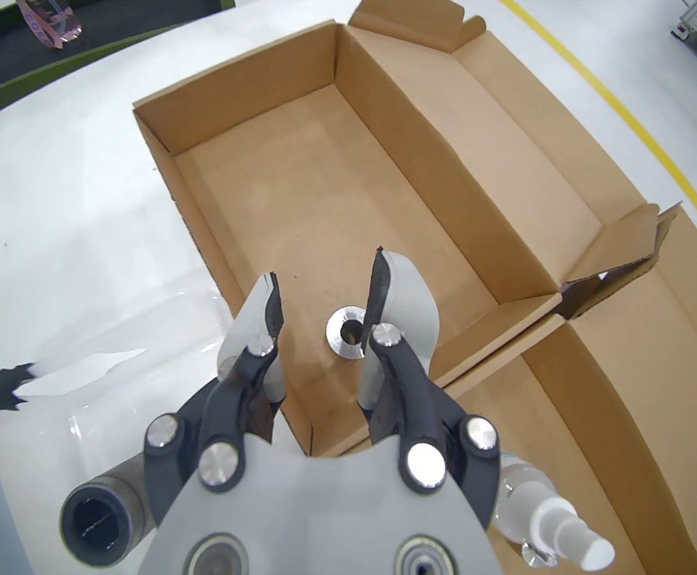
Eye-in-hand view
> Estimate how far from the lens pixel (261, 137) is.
~28.3 cm.
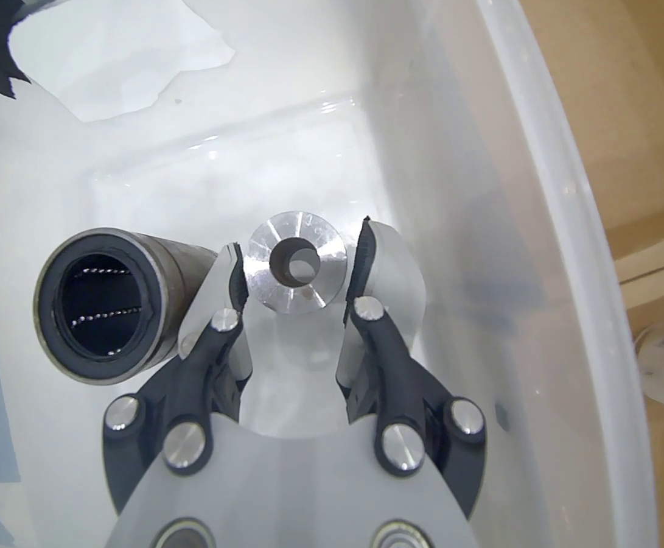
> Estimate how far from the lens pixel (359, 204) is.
~15.5 cm.
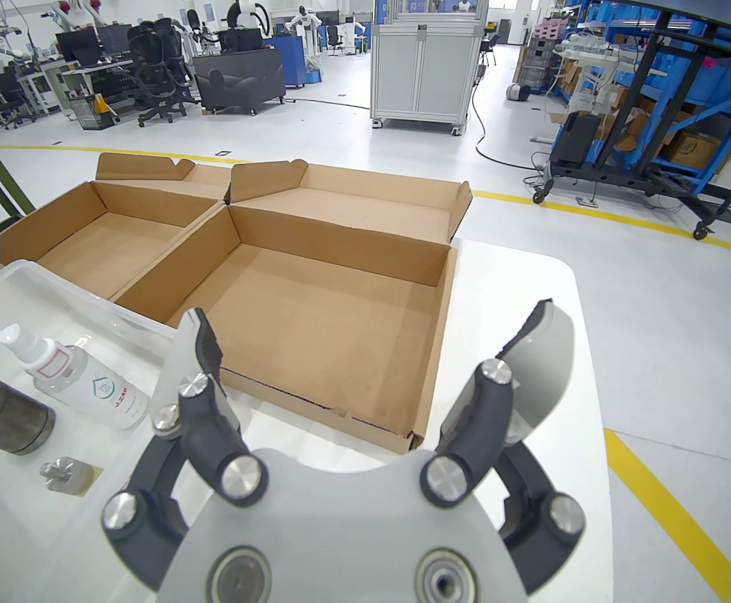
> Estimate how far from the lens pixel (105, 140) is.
~304.0 cm.
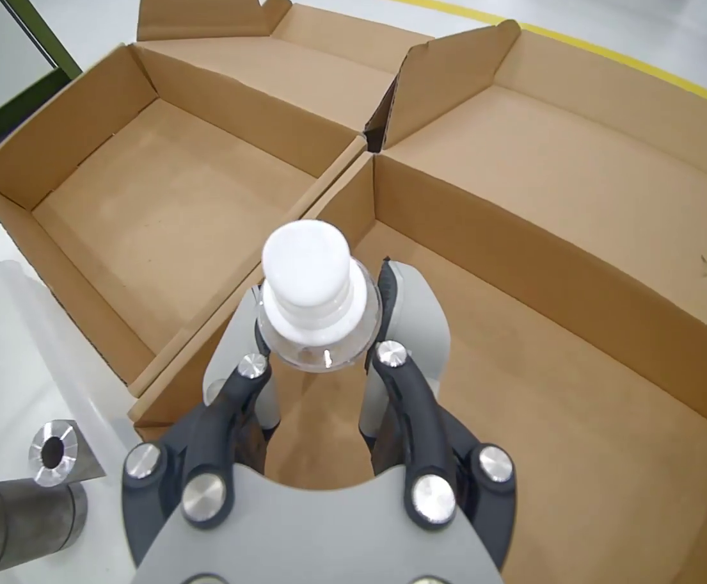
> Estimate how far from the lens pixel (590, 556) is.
~16.3 cm.
